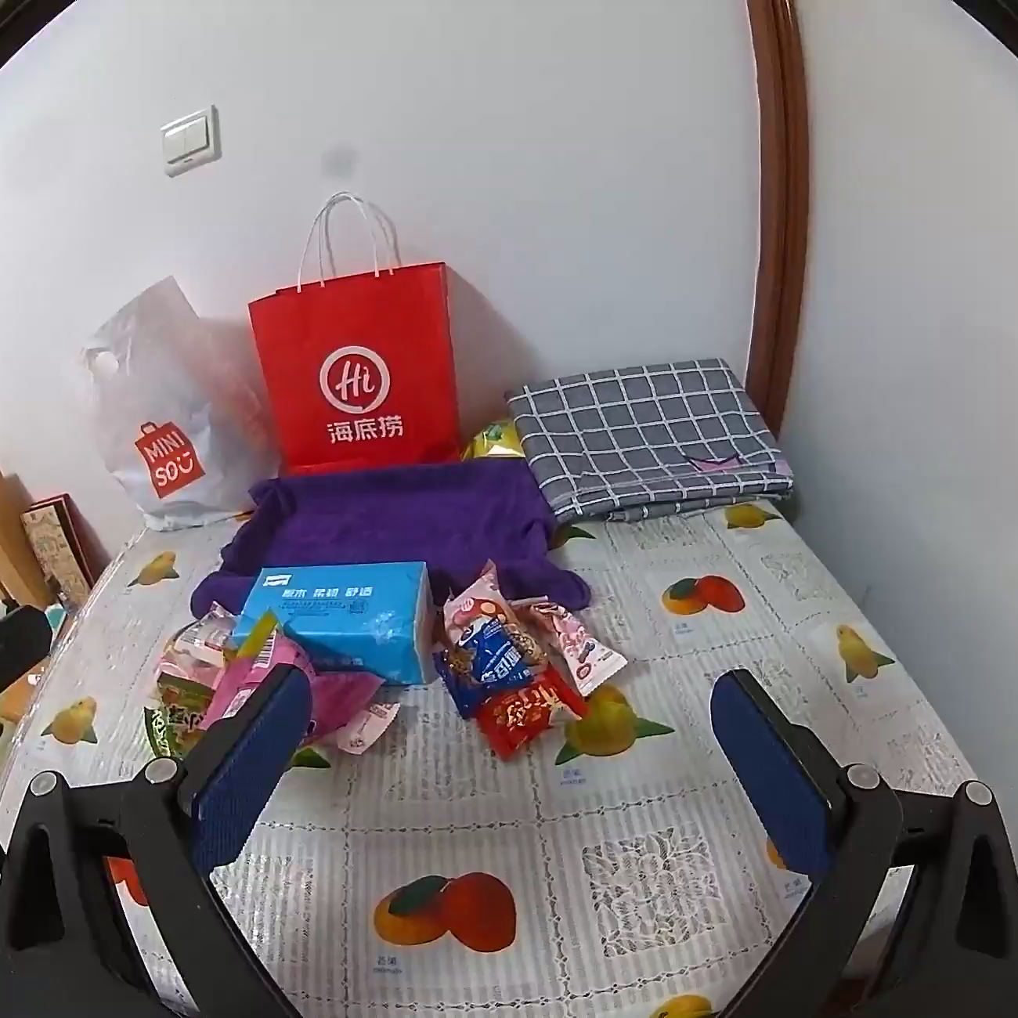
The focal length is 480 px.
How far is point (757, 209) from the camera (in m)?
0.515
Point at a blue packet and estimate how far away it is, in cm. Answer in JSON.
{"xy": [485, 662], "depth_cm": 33.2}
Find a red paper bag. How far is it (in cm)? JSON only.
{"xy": [355, 355], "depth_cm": 50.1}
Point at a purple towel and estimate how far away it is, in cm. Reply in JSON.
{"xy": [451, 518], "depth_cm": 54.0}
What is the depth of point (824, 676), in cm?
32.3
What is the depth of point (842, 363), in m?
0.498
